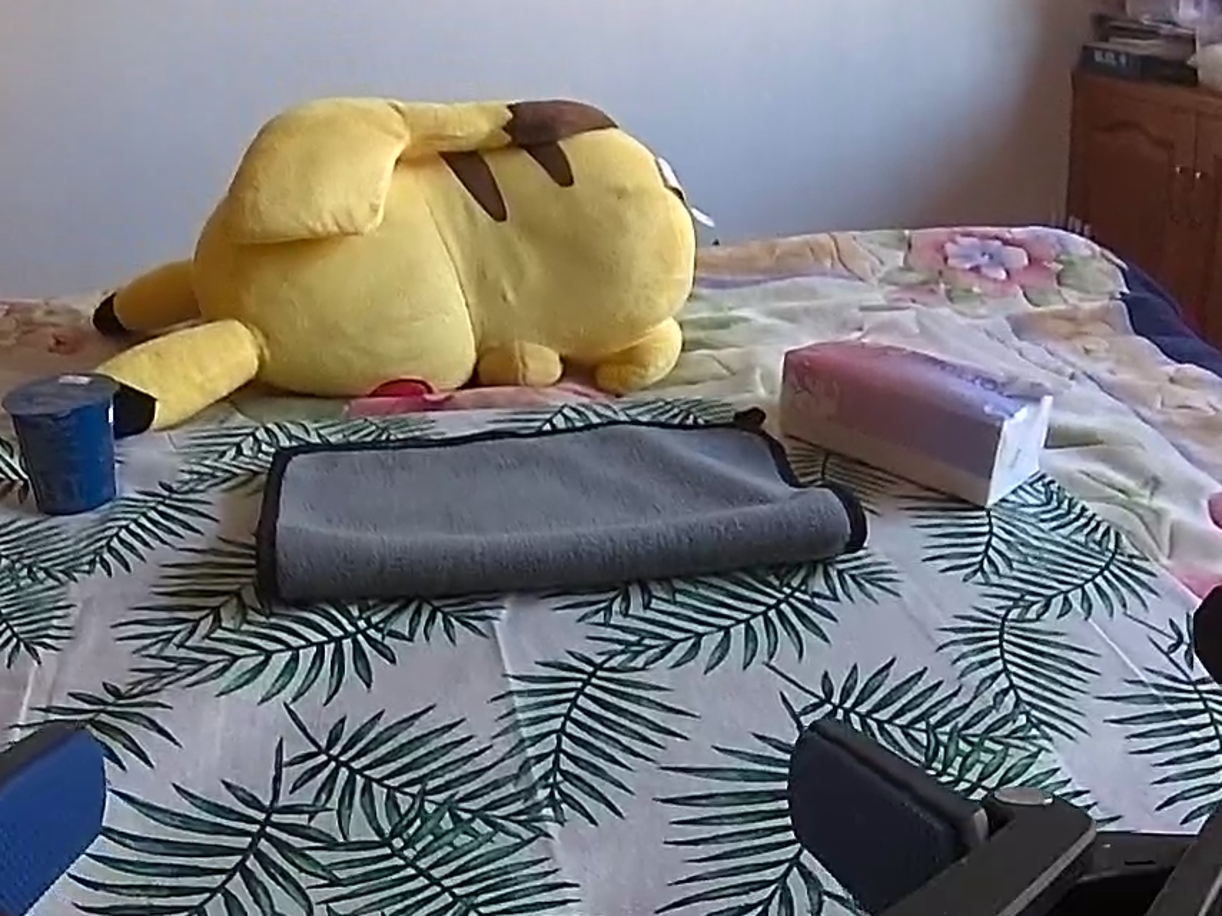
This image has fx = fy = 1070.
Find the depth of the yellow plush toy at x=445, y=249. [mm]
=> approx. 776 millimeters
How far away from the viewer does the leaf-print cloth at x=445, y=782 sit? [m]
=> approx. 0.372 meters
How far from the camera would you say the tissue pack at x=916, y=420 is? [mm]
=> approx. 576 millimeters
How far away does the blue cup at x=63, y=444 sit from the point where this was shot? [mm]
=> approx. 562 millimeters
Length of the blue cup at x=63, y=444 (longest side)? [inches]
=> approx. 3.2 inches
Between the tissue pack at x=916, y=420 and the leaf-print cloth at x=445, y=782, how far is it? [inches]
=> approx. 14.5 inches
